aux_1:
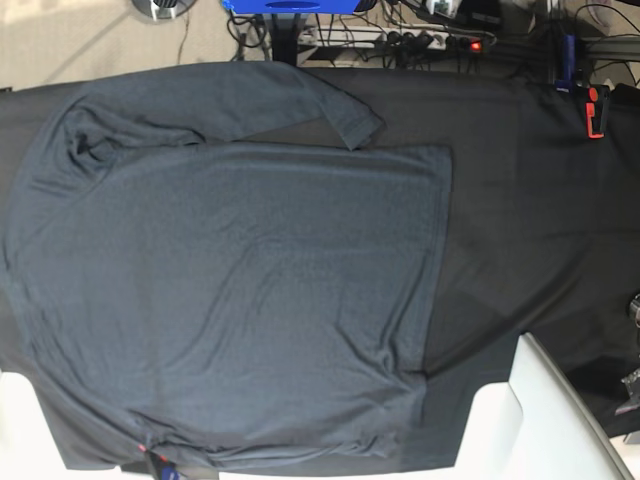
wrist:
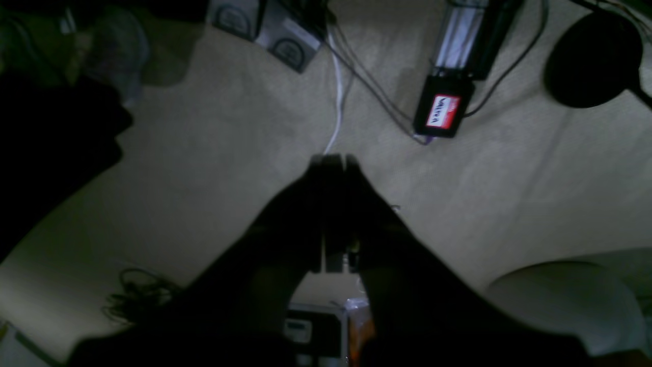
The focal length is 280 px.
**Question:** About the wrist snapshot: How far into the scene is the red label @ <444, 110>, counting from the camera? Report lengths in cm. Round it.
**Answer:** Roughly 58 cm.

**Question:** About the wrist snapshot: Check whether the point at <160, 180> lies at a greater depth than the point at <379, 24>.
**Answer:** Yes.

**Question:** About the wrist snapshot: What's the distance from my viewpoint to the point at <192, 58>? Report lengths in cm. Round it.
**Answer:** Roughly 56 cm.

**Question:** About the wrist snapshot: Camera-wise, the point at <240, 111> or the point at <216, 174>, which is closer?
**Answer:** The point at <240, 111>.

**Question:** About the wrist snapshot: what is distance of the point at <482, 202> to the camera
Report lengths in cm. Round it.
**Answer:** Roughly 78 cm.

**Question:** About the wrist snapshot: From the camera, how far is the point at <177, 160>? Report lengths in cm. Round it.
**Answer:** Roughly 73 cm.

